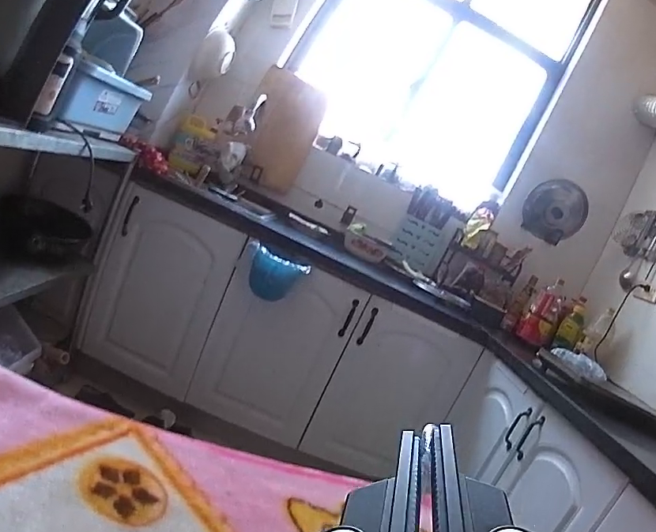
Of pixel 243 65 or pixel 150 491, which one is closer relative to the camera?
pixel 150 491

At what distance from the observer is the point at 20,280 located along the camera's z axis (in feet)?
3.310

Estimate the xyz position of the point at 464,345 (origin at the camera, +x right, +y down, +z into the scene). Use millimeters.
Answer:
(431, 250, 1492)

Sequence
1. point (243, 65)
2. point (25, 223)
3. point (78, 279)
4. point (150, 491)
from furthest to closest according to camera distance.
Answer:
point (243, 65) > point (78, 279) > point (25, 223) > point (150, 491)

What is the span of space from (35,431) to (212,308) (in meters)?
1.055

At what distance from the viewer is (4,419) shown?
395 millimetres

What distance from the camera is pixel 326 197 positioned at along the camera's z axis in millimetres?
1994

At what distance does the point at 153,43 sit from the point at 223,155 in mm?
517

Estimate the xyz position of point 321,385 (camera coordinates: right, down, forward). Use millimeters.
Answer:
(-26, 372, 1503)

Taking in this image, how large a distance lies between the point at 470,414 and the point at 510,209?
0.988m

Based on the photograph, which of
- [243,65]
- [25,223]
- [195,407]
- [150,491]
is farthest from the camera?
[243,65]

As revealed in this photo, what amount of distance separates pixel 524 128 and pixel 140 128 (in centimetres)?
161.5

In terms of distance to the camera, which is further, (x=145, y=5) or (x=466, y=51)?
(x=466, y=51)

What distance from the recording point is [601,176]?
1968 mm

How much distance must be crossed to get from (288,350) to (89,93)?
37.12 inches

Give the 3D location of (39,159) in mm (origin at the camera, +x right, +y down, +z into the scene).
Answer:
(-968, -376, 1388)

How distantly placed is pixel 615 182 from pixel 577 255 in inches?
16.22

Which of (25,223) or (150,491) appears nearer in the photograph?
(150,491)

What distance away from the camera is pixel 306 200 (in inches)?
78.47

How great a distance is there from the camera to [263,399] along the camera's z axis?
1.512 metres

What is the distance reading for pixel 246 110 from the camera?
1619mm

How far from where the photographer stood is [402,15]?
6.622 feet

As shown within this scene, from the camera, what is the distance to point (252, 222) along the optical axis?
1.422 meters
